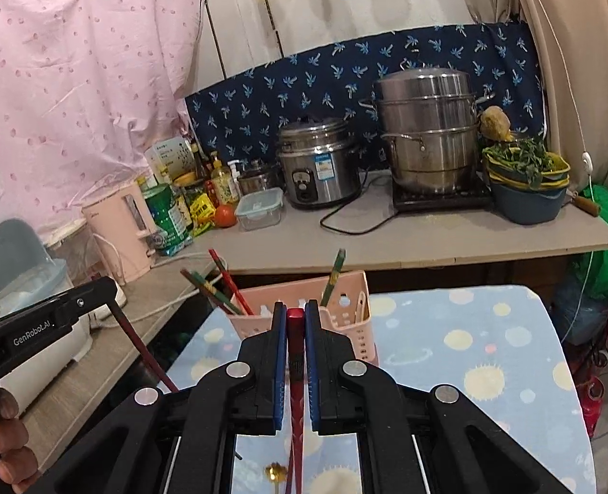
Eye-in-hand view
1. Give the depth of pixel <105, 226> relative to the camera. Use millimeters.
647 mm
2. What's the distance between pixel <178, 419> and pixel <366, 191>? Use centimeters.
98.8 cm
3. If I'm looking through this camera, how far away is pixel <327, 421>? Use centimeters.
6.2 cm
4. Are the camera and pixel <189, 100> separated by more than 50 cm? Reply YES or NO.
YES
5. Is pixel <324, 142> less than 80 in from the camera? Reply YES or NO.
YES
